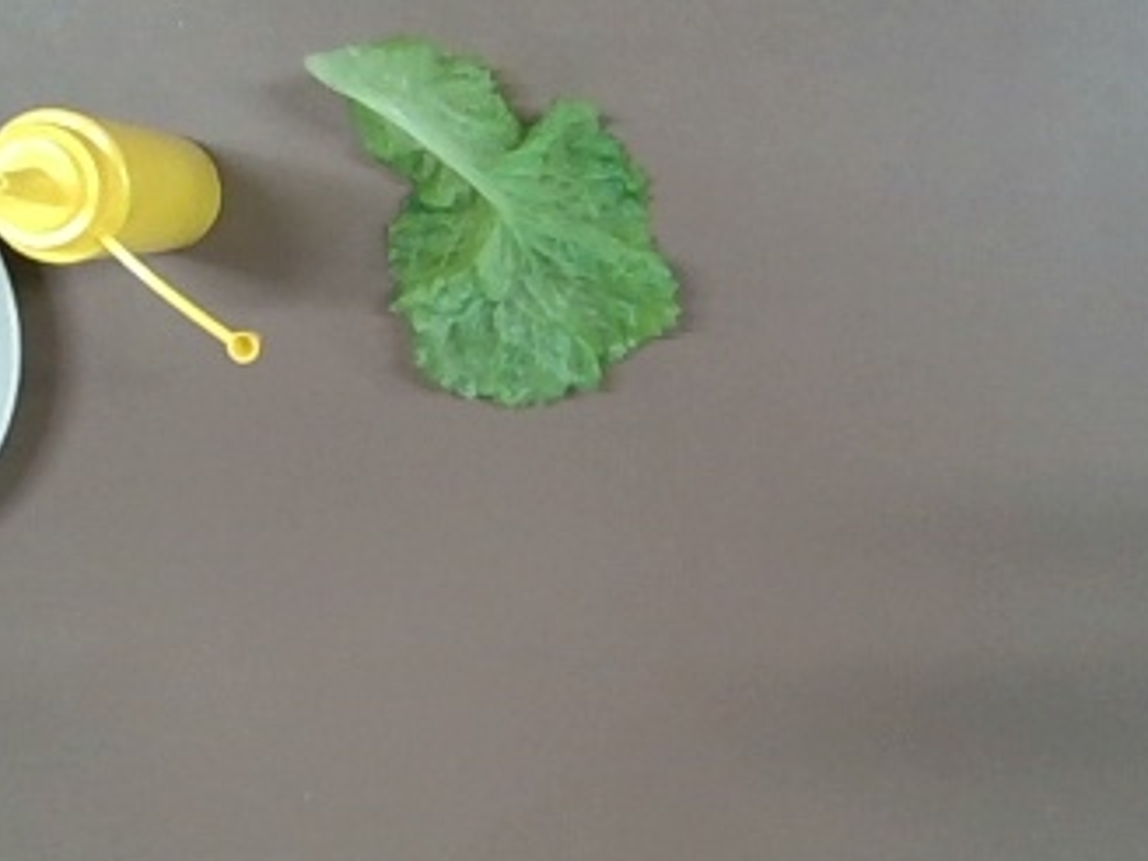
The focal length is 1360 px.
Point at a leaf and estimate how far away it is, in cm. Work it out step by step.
Pixel: (537, 281)
Opposite edges: (453, 55), (572, 391)
Span in pixels = √((572 − 453)² + (391 − 55)²) = 356 px
Actual span ≈ 14.2 cm
Distance from the camera = focal length × actual span / span in pixels = 1360 × 14.2 / 356 = 54.2 cm
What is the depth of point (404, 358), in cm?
57.0
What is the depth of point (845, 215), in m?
0.55
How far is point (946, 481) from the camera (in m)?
0.58
